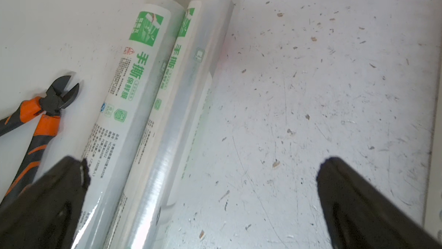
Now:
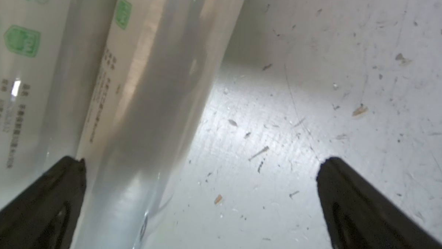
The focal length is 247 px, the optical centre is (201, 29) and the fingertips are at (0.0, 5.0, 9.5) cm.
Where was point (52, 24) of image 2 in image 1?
[132, 108]
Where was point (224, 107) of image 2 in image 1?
[203, 164]
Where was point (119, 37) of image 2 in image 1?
[156, 113]
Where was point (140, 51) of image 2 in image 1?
[164, 118]
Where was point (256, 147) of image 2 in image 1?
[222, 191]
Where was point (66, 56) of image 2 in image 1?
[134, 122]
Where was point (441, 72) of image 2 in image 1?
[312, 138]
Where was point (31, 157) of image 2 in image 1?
[112, 171]
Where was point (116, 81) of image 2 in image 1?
[153, 131]
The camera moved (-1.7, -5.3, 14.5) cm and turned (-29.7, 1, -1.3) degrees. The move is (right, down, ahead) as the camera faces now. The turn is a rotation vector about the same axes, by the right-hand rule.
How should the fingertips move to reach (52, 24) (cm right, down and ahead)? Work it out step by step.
In image 1: (132, 108)
Lens distortion: small
Corrected for the turn = (132, 108) rotated by (29.7, -1, 1.3) degrees = (129, -25)
Disparity in x = 129 - 52 = 77 px
Pixels from centre = 129 - 201 = -72 px
Depth = (focal length * move right - pixels from centre * move ahead) / disparity = (247 * (-1.7) - (-72) * 14.5) / 77 = (-419.9 - (-1044)) / 77 = 624.1 / 77 = 8.1 cm
Right of the camera = (x - centre x) * depth / focal length = (52 - 201) * 8.1 / 247 = -4.9 cm
Down from the camera = (y - centre y) * depth / focal length = (24 - 29) * 8.1 / 247 = -0.2 cm
Offset = (right, down, depth) - fingertips = (-4.9, -0.2, 8.1) - (0.0, 5.0, 9.5) = (-4.9, -5.2, -1.4) cm
Between the fingers? no
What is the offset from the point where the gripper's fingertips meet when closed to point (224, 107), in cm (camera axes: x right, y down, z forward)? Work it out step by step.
In image 1: (203, 164)
Lens distortion: small, but non-square pixels can throw off triangulation
Estimated depth ~ 13.6 cm
Right of the camera ~ 1.3 cm
Down from the camera ~ 4.0 cm
Offset = (right, down, depth) - fingertips = (1.3, 4.0, 13.6) - (0.0, 5.0, 9.5) = (1.3, -1.0, 4.1) cm
Between the fingers? no
